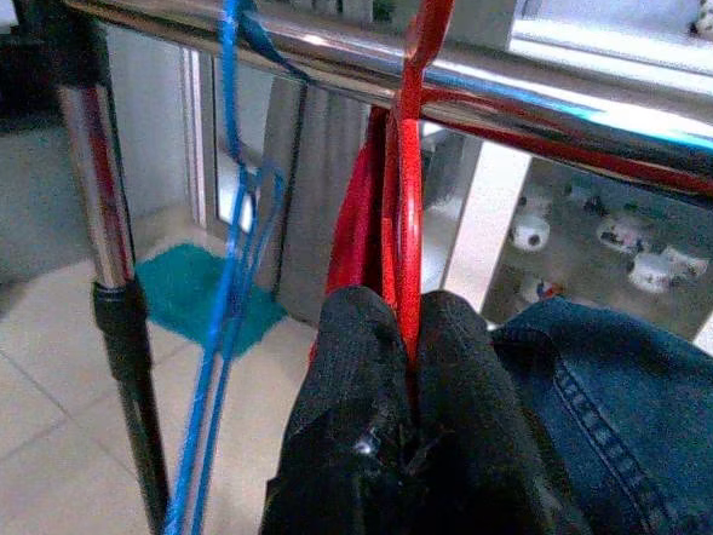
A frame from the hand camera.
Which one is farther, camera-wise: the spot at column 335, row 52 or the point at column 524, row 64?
The spot at column 335, row 52
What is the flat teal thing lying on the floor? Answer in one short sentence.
It is a mat.
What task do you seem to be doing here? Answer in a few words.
Handling clothes hangers on a rack
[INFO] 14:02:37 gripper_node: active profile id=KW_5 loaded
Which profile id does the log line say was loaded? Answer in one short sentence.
The loaded profile id is KW_5.
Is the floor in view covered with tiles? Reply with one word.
Yes
